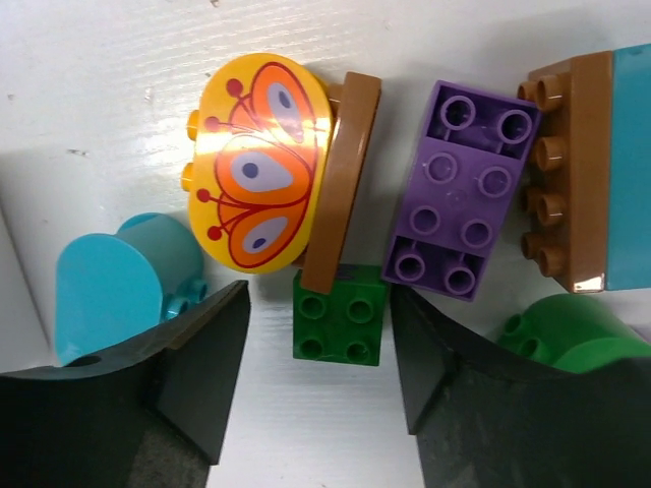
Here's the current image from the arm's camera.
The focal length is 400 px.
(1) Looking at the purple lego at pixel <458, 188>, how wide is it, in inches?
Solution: I'd say 1.2 in.
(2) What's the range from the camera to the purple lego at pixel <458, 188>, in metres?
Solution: About 0.120 m.
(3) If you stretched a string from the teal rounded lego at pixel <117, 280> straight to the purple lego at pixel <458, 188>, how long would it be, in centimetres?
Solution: Just about 11.2 cm.
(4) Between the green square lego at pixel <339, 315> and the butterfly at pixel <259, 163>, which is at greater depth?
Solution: The green square lego lies farther out.
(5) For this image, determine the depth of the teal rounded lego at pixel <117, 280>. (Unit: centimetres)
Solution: Maybe 12.9 cm.
